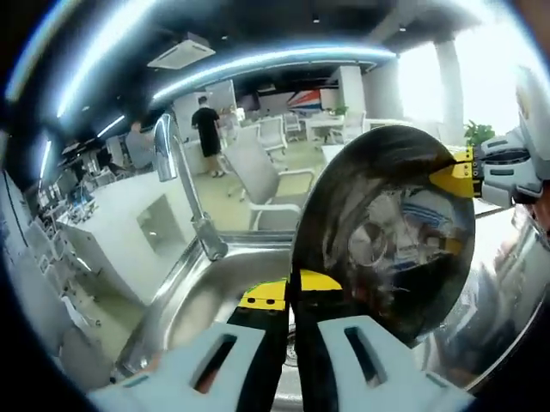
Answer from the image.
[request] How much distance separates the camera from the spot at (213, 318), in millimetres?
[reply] 327
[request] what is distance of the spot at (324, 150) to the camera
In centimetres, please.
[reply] 128
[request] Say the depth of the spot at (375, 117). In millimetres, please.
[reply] 5038
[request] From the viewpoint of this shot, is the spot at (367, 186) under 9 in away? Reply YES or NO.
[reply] YES
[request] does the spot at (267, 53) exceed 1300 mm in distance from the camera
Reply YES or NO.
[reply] YES
